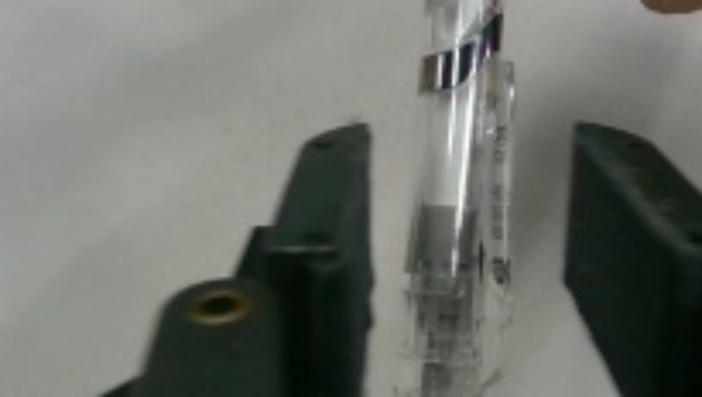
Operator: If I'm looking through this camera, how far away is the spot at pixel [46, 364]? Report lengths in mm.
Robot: approximately 163 millimeters
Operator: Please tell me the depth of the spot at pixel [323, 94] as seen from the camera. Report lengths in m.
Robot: approximately 0.233 meters
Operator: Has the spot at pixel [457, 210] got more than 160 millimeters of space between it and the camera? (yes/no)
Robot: no
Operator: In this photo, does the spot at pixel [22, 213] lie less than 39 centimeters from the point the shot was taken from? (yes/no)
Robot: yes
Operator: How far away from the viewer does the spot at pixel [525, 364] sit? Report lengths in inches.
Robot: approximately 7.4 inches
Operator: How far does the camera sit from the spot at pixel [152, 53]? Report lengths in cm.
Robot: approximately 22.7 centimeters
